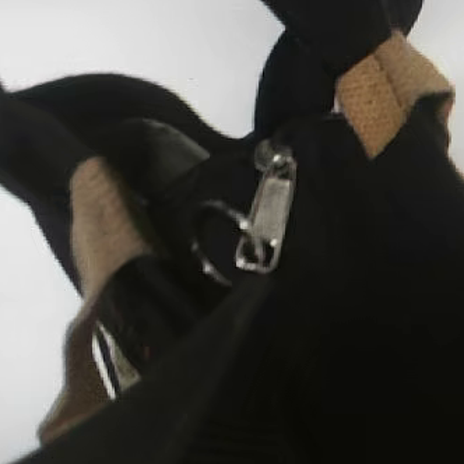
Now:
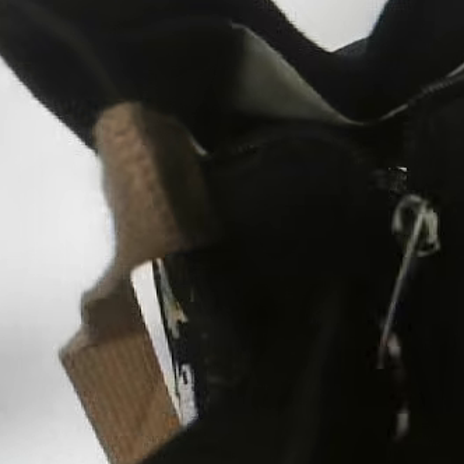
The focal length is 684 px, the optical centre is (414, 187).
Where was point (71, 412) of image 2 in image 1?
out of view
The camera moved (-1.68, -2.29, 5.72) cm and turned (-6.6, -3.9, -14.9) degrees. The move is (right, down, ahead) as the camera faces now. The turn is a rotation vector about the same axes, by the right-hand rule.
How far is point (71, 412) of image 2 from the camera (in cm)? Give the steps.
In image 1: out of view, so can't triangulate
Estimated depth ≈ 27.7 cm
